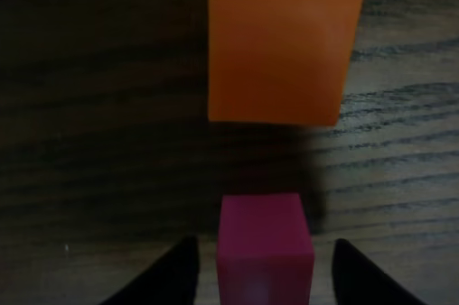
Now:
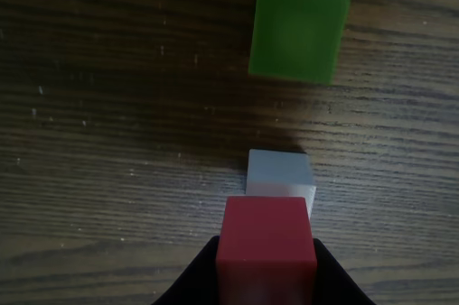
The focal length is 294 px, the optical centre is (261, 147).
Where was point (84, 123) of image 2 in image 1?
out of view
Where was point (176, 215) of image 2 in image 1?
out of view
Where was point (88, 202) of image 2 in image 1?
out of view
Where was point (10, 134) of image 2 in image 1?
out of view
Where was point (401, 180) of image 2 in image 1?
out of view
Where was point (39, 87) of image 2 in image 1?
out of view
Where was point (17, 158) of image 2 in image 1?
out of view
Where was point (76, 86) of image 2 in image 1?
out of view
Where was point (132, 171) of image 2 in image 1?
out of view
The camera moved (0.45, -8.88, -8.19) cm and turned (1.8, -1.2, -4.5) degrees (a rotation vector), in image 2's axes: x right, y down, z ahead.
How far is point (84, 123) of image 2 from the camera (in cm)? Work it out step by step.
In image 1: out of view, so can't triangulate
Depth by eye: about 12.3 cm
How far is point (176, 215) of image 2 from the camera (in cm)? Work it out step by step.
In image 1: out of view, so can't triangulate
Depth by eye: about 14.4 cm
